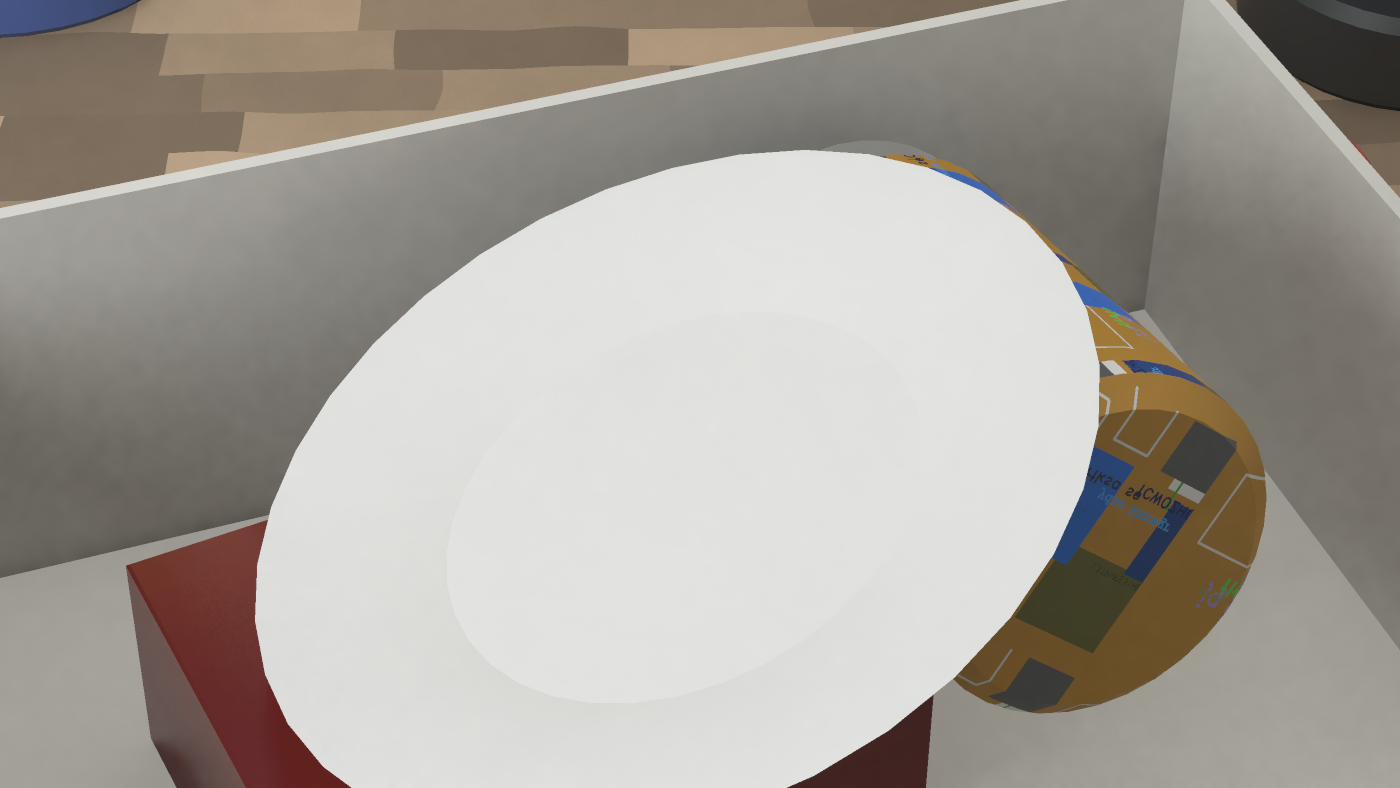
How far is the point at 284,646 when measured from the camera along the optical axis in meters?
0.727

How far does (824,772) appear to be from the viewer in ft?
2.510

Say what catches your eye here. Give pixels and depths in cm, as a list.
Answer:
- plate [682,484]: 73.2 cm

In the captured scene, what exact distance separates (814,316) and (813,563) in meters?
0.076

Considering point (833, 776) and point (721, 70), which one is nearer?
point (833, 776)

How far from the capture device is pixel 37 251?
0.798 meters

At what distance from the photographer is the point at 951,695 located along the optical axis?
83.1 centimetres

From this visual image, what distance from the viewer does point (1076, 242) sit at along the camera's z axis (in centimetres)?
92.5

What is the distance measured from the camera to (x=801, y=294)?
2.488ft

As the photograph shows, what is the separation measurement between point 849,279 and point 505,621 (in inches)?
4.52

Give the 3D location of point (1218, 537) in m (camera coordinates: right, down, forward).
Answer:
(0.119, 0.033, 0.737)

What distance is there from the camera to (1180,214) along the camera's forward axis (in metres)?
0.914

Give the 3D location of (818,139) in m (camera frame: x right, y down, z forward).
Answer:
(0.032, -0.068, 0.866)

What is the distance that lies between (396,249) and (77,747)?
0.496ft

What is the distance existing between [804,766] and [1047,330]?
0.122 m

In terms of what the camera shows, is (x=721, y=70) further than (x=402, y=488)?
Yes

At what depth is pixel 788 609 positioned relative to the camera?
0.695 m

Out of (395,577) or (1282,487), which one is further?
(1282,487)
